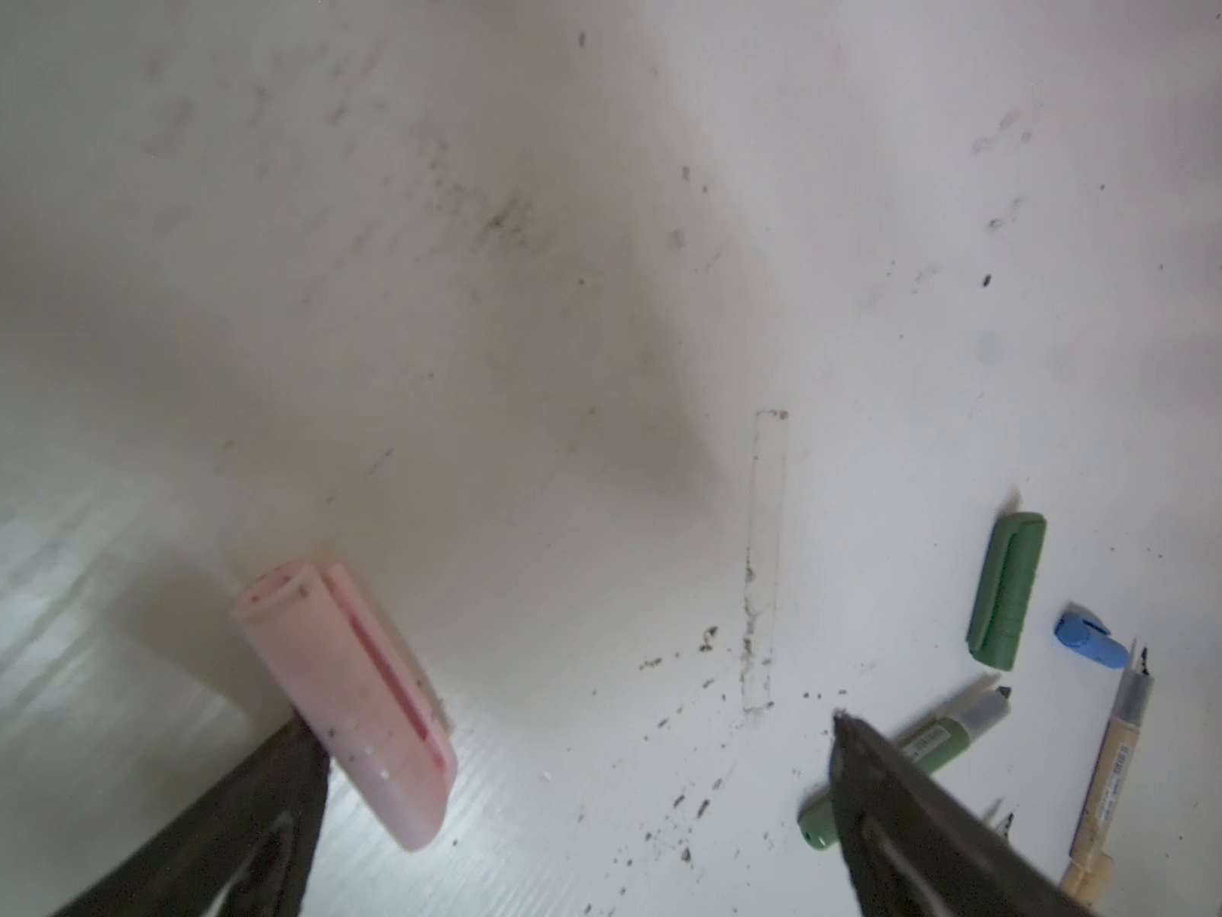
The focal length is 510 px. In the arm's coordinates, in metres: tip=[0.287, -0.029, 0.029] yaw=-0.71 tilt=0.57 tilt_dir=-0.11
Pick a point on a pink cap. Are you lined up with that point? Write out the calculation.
Pink cap: pixel (341, 698)
Spot straight below the gripper: (522, 682)
Error right in the image ≈ -0.037 m
Error up in the image ≈ 0.013 m (measured in the arm's xy plane; from this camera angle, the point appears below the landing spot)
Image right, in the arm's axes = (cos(yaw), sin(yaw)) = (cos(-0.71), sin(-0.71)) = (0.758, -0.652)
Image up, in the arm's axes = (-sin(yaw), cos(yaw)) = (0.652, 0.758)
Move = error right · image right + error up · image up = -0.037 · (0.758, -0.652) + 0.013 · (0.652, 0.758) = (-0.020, 0.034) m
New position = tip + move = (0.287, -0.029) + (-0.020, 0.034) = (0.267, 0.005) m
Length of the move = √((-0.020)² + 0.034²) = 0.039 m
Lined up (within 0.02 m)? 0.039 ≥ 0.02, so no
